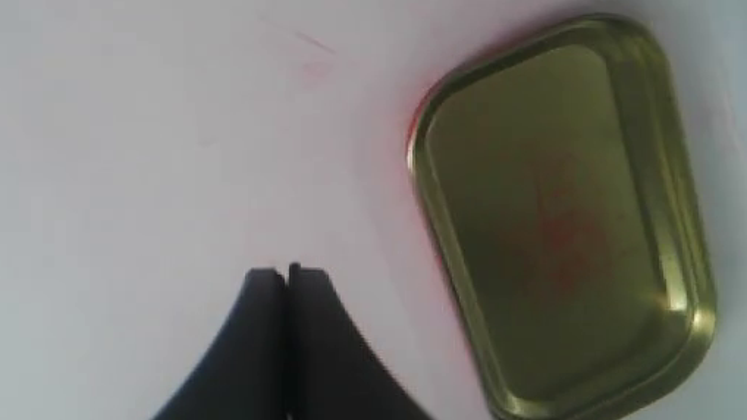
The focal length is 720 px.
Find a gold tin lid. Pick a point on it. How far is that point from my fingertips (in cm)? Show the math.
Where the fingertips would meet: at (284, 321), depth ≈ 12.0 cm
Gold tin lid: at (549, 160), depth ≈ 22.1 cm
Ahead = object depth - fingertip depth = 22.1 - 12.0 = 10.1 cm
Right of the fingertips ≈ 8.2 cm
Down from the fingertips ≈ -2.2 cm
Straight-line distance = √(ahead² + right² + down²) = √(10.1² + 8.2² + (-2.2)²) = 13.2 cm
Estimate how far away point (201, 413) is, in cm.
7.5
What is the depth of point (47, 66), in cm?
18.7
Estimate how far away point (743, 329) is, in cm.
25.4
